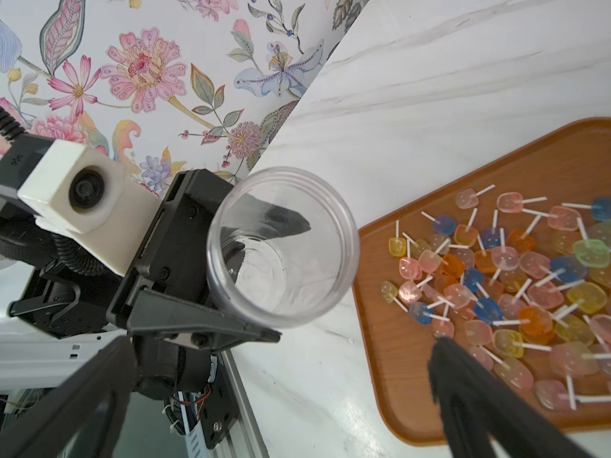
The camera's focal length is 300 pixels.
### Hey, is the orange-brown tray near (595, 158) within 0.2 meters of your fingertips right now? Return a boolean.
false

